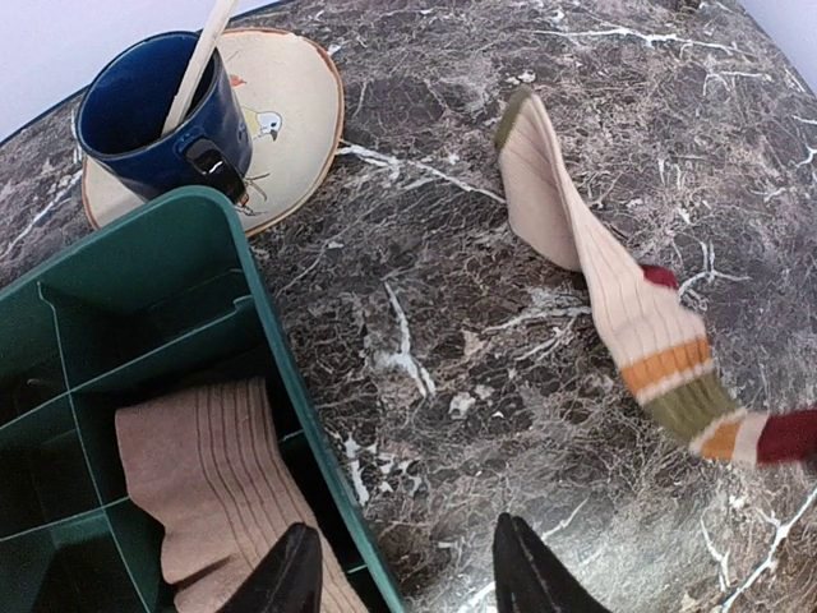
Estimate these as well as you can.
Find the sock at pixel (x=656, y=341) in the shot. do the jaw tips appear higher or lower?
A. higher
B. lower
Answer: B
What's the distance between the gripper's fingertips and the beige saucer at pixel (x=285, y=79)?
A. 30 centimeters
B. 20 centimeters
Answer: A
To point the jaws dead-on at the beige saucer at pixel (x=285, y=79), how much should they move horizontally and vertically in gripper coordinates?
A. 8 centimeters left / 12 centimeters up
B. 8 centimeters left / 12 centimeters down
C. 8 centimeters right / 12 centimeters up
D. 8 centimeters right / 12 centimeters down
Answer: A
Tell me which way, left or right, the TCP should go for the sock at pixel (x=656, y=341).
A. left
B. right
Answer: B
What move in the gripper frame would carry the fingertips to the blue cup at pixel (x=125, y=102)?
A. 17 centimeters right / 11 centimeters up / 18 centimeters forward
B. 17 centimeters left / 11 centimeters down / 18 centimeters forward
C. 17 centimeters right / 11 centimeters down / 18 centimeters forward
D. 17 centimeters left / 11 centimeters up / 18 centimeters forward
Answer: D
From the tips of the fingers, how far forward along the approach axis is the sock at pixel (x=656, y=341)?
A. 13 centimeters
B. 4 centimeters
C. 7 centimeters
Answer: A
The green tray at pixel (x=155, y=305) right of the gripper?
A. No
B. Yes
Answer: A
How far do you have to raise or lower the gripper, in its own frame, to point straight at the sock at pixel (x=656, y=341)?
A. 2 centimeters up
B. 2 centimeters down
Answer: B
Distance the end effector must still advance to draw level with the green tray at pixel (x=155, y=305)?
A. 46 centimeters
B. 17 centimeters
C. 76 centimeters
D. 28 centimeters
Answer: B
